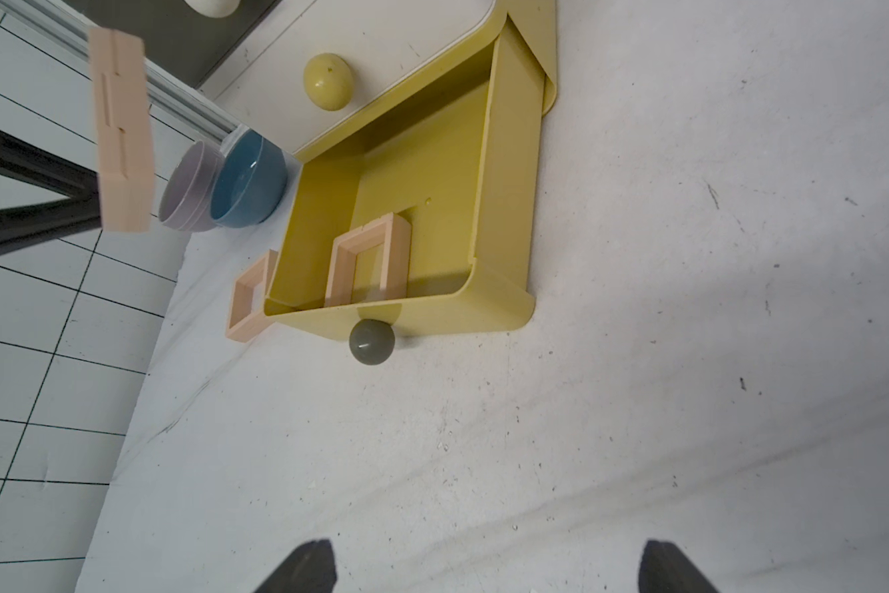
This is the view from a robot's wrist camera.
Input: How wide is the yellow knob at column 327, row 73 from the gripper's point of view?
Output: 0.028m
